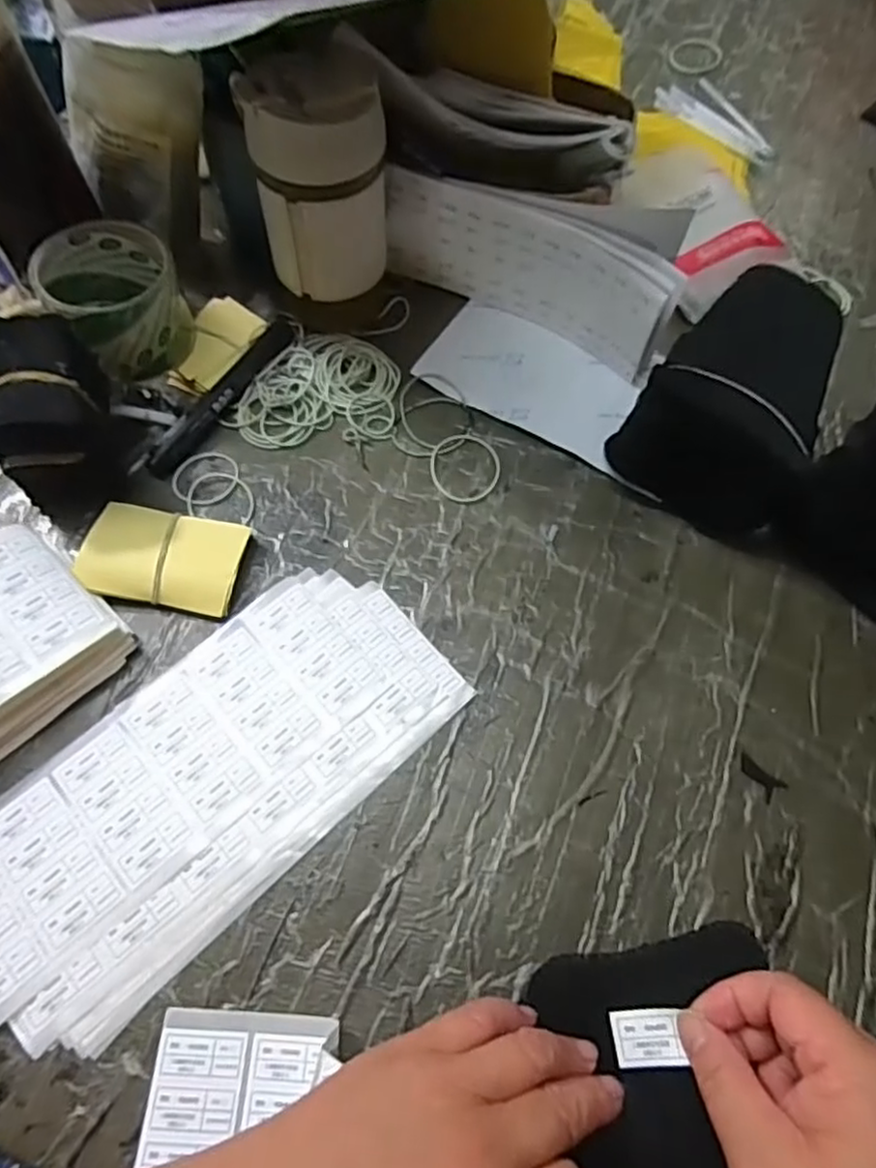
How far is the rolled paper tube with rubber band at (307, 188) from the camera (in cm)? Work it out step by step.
Edges: (298, 48), (359, 297)
True span parallel to the image plane ≈ 16.5 cm
Span in pixels = √((359 − 298)² + (297 − 48)²) = 256 px
Focal length ≈ 690 px
Depth = focal length × true span / span in pixels = 690 × 16.5 / 256 = 44.5 cm
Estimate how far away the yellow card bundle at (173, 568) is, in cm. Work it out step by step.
Edges: (81, 543), (238, 573)
True span parallel to the image plane ≈ 9.8 cm
Span in pixels = √((238 − 81)² + (573 − 543)²) = 160 px
Depth = focal length × true span / span in pixels = 690 × 9.8 / 160 = 42.3 cm
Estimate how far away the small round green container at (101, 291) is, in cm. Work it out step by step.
Edges: (58, 232), (179, 366)
True span parallel to the image plane ≈ 12.2 cm
Span in pixels = √((179 − 58)² + (366 − 232)²) = 181 px
Depth = focal length × true span / span in pixels = 690 × 12.2 / 181 = 46.5 cm
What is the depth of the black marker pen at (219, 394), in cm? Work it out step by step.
Edges: (291, 322), (150, 473)
True span parallel to the image plane ≈ 14.3 cm
Span in pixels = √((291 − 150)² + (473 − 322)²) = 207 px
Depth = focal length × true span / span in pixels = 690 × 14.3 / 207 = 47.7 cm
